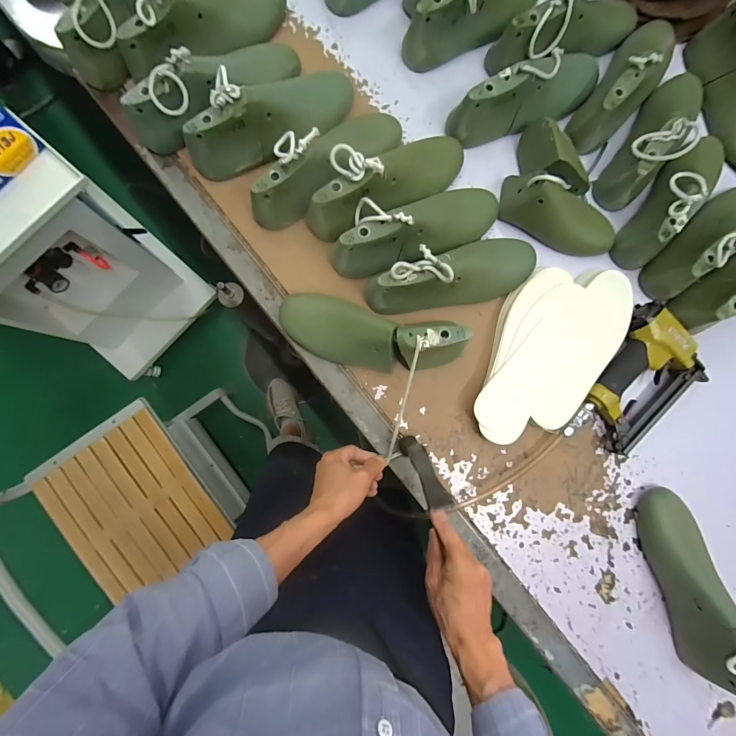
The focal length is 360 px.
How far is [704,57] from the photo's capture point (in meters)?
0.566

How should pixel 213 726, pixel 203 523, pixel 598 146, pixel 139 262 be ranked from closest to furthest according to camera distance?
pixel 213 726, pixel 598 146, pixel 203 523, pixel 139 262

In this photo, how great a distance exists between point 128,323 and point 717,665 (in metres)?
1.398

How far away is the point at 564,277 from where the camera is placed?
1.721ft

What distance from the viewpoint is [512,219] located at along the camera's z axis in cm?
53.4

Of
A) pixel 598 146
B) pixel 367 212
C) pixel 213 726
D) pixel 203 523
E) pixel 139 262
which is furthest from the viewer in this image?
pixel 139 262

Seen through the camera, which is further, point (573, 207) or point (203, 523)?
point (203, 523)

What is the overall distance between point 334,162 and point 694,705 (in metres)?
0.890

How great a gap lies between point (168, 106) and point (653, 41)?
2.403 feet

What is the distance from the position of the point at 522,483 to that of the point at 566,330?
0.230 m

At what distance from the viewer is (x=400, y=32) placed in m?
0.557

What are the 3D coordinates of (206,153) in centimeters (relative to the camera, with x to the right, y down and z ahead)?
(-21.7, -28.8, 47.8)

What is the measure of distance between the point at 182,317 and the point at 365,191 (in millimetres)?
940

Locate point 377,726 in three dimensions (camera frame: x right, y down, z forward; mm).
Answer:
(6, 215, 213)

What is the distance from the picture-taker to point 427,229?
0.476 meters

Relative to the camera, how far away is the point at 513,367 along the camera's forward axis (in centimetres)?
50.0

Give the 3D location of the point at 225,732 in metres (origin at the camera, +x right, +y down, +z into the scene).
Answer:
(-0.084, 0.215, 0.210)

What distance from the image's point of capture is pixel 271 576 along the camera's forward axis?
1.144 feet

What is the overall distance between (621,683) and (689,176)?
708 mm

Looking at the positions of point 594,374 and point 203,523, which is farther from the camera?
point 203,523

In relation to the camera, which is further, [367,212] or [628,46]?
[628,46]

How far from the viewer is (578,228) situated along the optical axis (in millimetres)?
509

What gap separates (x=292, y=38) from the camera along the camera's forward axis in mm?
547
